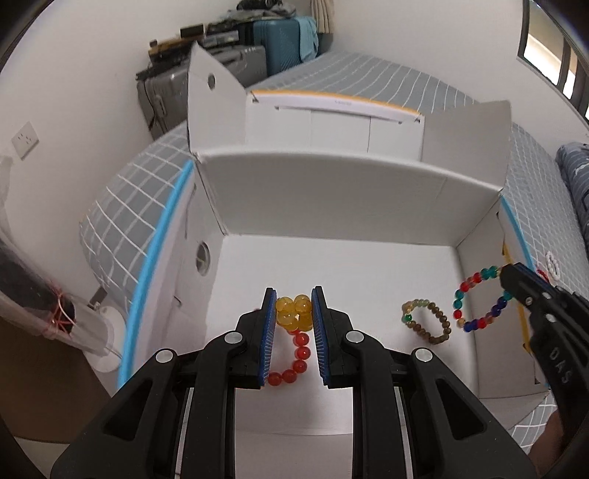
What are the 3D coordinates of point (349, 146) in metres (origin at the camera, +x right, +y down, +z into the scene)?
(0.102, -0.174, 0.377)

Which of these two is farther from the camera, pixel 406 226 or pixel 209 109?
pixel 406 226

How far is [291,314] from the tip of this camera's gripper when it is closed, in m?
0.011

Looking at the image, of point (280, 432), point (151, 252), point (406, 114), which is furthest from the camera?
point (406, 114)

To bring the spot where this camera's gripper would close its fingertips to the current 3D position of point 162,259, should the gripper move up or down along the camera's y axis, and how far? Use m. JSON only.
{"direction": "up", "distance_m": 0.023}

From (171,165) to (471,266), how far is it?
0.496 metres

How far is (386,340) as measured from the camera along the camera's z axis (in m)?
0.208

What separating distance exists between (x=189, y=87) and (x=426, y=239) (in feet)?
1.050

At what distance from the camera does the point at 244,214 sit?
0.243 m

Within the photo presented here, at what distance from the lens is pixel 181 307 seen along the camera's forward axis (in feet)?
0.546

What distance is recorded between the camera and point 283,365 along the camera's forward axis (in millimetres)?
194

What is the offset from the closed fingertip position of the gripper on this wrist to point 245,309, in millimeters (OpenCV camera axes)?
(-50, 35, 97)

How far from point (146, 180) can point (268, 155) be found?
0.280 metres

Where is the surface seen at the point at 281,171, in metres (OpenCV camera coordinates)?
(-0.010, -0.062, 0.191)

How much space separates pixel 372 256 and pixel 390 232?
0.037 meters

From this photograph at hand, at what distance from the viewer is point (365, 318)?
0.223 m

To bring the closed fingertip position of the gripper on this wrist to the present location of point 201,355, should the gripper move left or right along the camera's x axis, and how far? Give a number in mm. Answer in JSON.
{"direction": "left", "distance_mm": 30}

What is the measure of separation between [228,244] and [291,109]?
10.43 inches

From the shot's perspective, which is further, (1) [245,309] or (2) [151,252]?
(1) [245,309]

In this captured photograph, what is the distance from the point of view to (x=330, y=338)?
3.13 inches

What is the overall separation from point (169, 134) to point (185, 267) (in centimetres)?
40.1

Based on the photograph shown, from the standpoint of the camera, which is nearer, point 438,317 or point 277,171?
point 277,171

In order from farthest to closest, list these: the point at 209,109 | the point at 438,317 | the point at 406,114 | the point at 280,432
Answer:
1. the point at 406,114
2. the point at 438,317
3. the point at 209,109
4. the point at 280,432

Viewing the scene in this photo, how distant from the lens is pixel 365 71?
0.731 m

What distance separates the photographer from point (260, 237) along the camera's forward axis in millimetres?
274

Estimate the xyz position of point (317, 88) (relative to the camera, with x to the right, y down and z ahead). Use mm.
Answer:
(79, -500, 612)

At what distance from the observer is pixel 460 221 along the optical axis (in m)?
0.226
